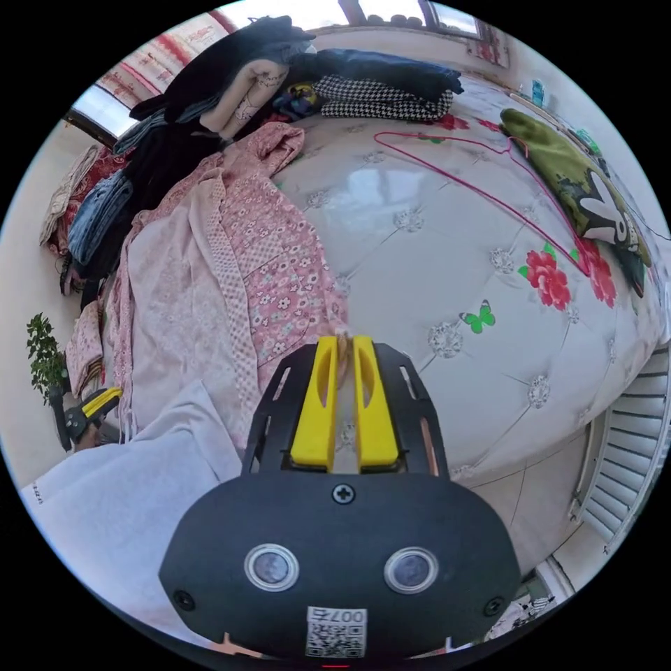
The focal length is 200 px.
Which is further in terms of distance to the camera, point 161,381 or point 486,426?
point 161,381

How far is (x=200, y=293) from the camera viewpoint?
0.22 m

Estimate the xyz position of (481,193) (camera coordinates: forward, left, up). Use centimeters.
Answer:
(16.4, -18.2, 18.8)

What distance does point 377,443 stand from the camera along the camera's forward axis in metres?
0.06

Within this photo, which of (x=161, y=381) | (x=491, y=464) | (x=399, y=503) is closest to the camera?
(x=399, y=503)

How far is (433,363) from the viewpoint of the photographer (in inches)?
6.01

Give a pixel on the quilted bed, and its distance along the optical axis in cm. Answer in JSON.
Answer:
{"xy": [433, 279], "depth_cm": 16.4}

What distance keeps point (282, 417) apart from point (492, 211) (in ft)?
0.96

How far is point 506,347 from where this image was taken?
0.14 metres

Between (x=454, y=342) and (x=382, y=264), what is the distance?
9.7 cm

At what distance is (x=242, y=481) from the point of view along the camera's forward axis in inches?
1.81

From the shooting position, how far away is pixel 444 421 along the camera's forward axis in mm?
143

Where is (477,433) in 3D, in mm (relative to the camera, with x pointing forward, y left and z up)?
(133, -121, -79)

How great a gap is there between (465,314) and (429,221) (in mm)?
106

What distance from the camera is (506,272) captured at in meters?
0.15

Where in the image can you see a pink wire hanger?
(482, 185)

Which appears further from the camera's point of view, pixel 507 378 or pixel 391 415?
pixel 507 378

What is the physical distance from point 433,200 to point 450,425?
235 mm

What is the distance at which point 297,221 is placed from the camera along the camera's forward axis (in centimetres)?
18.7
